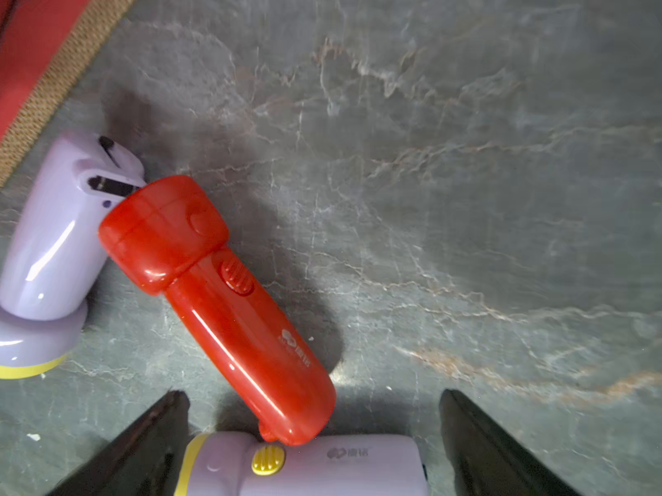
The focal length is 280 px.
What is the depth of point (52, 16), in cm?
12.4
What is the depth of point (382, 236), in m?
0.131
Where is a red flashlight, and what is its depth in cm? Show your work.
Position in the image: (164, 234)
Endpoints: (132, 194), (325, 423)
Span in pixels = √((325 - 132)² + (423 - 194)²) = 299 px
True span ≈ 12.0 cm
Depth = focal length × true span / span in pixels = 280 × 12.0 / 299 = 11.2 cm
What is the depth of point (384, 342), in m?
0.141
